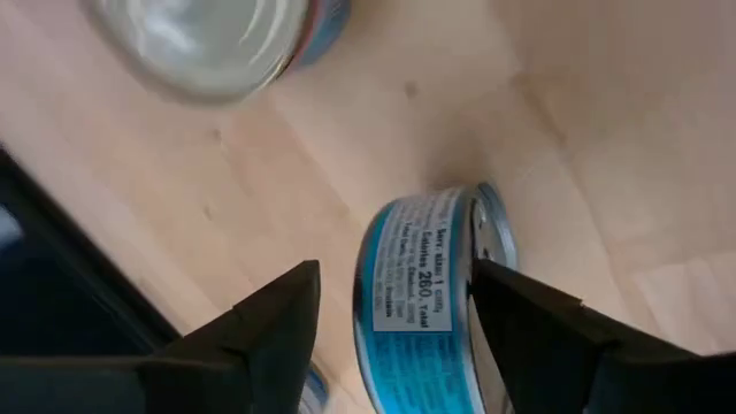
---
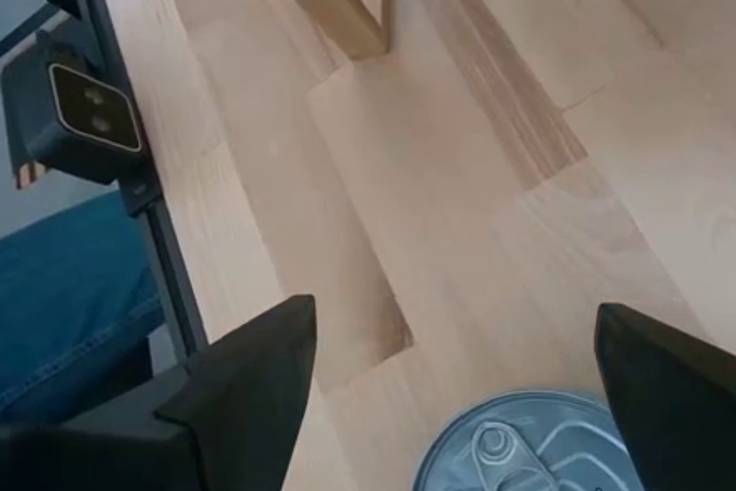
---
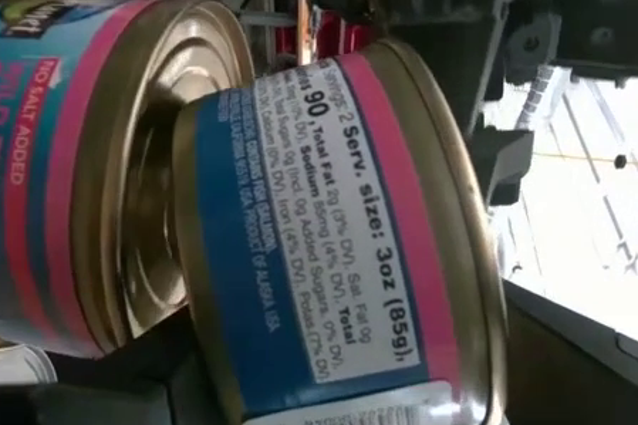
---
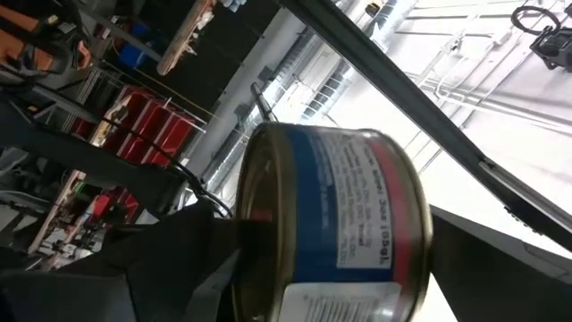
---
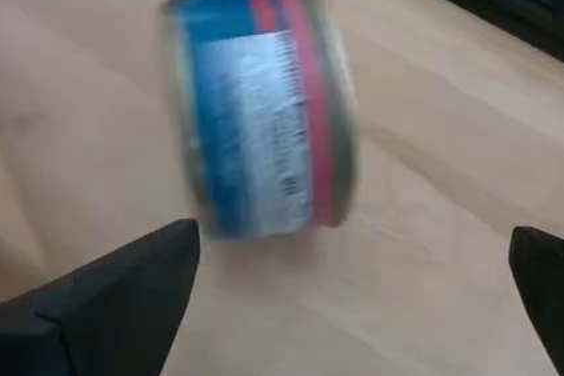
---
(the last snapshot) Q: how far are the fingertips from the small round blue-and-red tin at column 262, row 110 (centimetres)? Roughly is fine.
4
